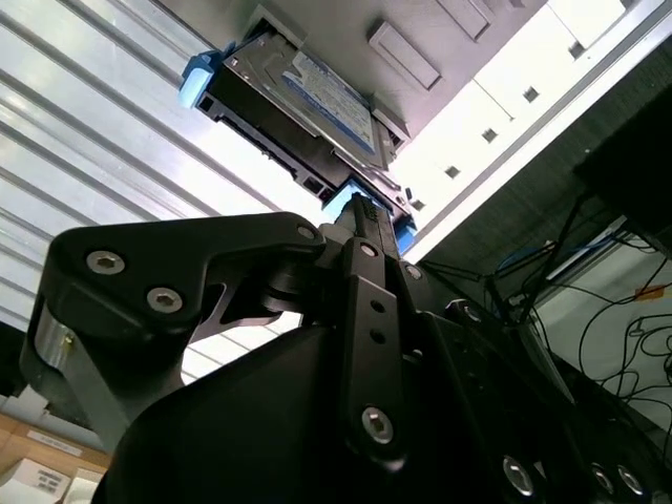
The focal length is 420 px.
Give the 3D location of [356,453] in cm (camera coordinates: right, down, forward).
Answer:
(0.3, 3.0, 6.2)

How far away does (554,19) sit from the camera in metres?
0.280

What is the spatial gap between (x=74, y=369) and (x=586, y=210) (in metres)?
1.396

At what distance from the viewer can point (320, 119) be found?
0.186m

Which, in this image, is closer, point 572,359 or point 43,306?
point 43,306

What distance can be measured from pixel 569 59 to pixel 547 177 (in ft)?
3.320

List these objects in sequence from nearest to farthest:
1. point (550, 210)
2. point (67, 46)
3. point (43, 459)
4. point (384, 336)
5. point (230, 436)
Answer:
point (230, 436) → point (384, 336) → point (67, 46) → point (43, 459) → point (550, 210)

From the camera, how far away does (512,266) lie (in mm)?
1304

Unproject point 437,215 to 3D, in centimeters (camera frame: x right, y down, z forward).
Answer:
(9.0, -2.9, 36.5)

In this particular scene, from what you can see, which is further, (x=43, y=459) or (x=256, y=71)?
(x=43, y=459)

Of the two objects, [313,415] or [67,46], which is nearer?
[313,415]

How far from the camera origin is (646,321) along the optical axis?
1.306 m

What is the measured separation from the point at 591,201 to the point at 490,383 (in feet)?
4.382

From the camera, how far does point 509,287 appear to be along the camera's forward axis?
135.8cm

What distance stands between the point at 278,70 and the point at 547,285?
4.241 feet

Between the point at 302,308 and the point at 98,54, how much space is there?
288 mm

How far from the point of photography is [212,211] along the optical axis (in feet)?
1.199

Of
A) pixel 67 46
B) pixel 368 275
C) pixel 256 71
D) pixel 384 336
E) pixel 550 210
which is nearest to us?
pixel 384 336

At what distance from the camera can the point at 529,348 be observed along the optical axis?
1097 millimetres

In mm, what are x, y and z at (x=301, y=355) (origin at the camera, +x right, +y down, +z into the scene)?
(-7, 21, 83)

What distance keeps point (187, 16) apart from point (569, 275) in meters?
1.270

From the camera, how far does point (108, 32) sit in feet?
0.948

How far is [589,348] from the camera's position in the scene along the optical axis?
54.10 inches
